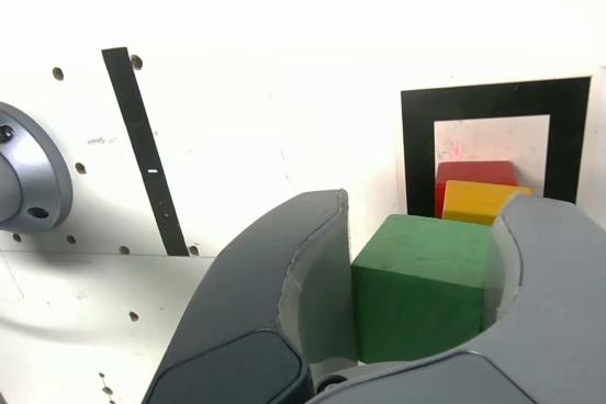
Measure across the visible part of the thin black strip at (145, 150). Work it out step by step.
Physical size: about 14.8 cm
Edge pixels: (113, 49), (179, 255)
Size in pixels = sqrt((179 - 113)^2 + (255 - 49)^2) = 216 px
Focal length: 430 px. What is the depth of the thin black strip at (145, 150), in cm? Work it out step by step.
Distance = focal length * physical size / size in pixels = 430 * 14.8 / 216 = 29.5 cm
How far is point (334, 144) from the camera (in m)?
0.264
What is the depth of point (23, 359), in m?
0.443
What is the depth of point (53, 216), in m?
0.328
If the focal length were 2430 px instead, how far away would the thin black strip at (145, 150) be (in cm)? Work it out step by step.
Distance = focal length * physical size / size in pixels = 2430 * 14.8 / 216 = 166.5 cm
